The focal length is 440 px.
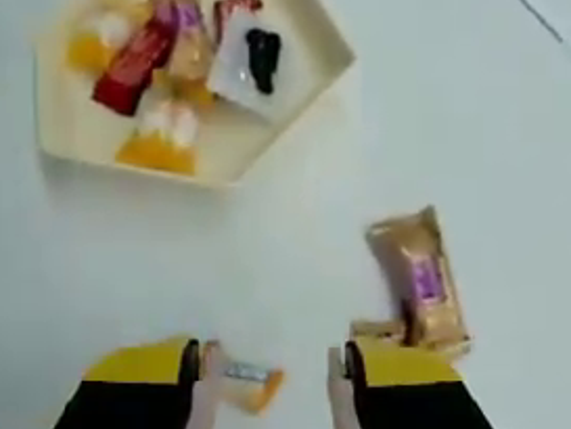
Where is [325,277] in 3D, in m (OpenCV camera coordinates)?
(0.022, 0.035, 0.245)

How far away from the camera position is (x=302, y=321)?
9.26 inches

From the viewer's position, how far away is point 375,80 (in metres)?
0.30

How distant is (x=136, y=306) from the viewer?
0.757 ft

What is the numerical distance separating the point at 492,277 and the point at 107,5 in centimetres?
32.9

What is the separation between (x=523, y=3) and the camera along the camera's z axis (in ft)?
1.16

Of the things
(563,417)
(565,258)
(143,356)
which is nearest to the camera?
(143,356)

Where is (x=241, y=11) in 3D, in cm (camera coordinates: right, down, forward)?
(-3.0, -13.9, 28.3)

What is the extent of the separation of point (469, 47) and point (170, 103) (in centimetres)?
24.0

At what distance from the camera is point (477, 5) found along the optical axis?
13.54 inches

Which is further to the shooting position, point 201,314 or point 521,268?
point 521,268

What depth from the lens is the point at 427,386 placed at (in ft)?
0.29

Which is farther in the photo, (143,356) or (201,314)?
(201,314)

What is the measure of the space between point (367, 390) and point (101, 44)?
0.27 meters

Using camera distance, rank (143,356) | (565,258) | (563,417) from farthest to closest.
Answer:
(565,258) > (563,417) > (143,356)

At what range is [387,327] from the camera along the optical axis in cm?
23.5

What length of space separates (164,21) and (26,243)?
6.79 inches

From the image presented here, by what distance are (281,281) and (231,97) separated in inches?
4.34

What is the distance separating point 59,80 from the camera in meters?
0.27

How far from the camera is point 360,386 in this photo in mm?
92

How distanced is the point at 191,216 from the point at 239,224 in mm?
28

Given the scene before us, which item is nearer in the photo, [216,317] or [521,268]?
[216,317]

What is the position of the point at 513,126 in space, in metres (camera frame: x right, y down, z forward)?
(0.170, -0.060, 0.294)
